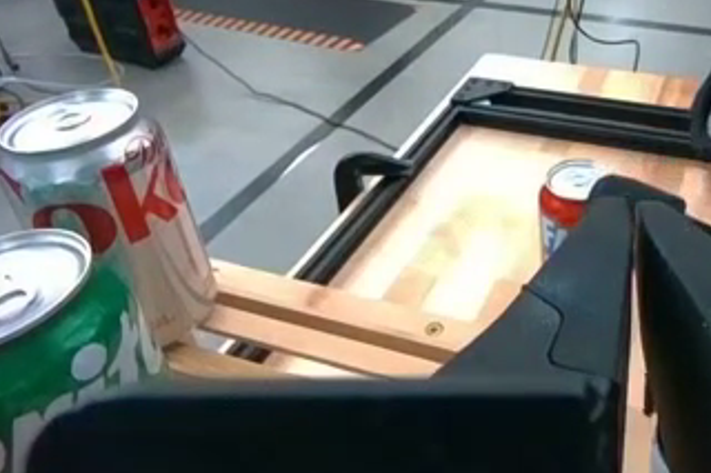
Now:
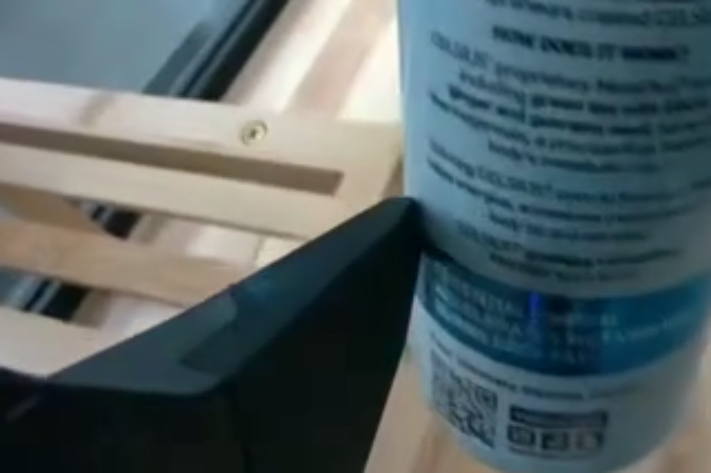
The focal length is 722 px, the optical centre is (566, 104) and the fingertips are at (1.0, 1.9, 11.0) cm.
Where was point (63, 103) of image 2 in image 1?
[293, 291]
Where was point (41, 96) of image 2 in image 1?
[273, 283]
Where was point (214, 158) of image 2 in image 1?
[410, 343]
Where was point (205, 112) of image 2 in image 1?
[395, 311]
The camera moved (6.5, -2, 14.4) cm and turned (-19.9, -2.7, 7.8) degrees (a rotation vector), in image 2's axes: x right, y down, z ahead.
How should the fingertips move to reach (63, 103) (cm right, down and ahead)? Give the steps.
Same point in image 1: (293, 291)
Lens distortion: small
Without the rotation = (293, 291) rotated by (19.9, 2.7, -7.8) degrees = (350, 67)
Disparity in x = 350 - 63 = 287 px
Pixels from centre = 350 - 566 = -216 px
Depth = (focal length * move right - pixels from centre * move ahead) / disparity = (722 * 6.5 - (-216) * 14.4) / 287 = (4693 - (-3110.4)) / 287 = 7803.4 / 287 = 27.2 cm
Right of the camera ≈ -19.2 cm
Down from the camera ≈ 0.0 cm
Offset = (right, down, depth) - fingertips = (-19.2, 0.0, 27.2) - (1.0, 1.9, 11.0) = (-20.2, -1.9, 16.2) cm
Between the fingers? no
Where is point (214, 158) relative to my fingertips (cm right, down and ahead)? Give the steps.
Same point in image 1: (410, 343)
Lens distortion: small
Without the rotation = (410, 343) rotated by (19.9, 2.7, -7.8) degrees = (468, 99)
Disparity in x = 468 - 214 = 254 px
Pixels from centre = 468 - 566 = -98 px
Depth = (focal length * move right - pixels from centre * move ahead) / disparity = (722 * 6.5 - (-98) * 14.4) / 254 = (4693 - (-1411.2)) / 254 = 6104.2 / 254 = 24.0 cm
Right of the camera = (x - centre x) * depth / focal length = (214 - 566) * 24.0 / 722 = -11.7 cm
Down from the camera = (y - centre y) * depth / focal length = (158 - 104) * 24.0 / 722 = 1.8 cm
Offset = (right, down, depth) - fingertips = (-11.7, 1.8, 24.0) - (1.0, 1.9, 11.0) = (-12.7, -0.1, 13.0) cm
Between the fingers? no
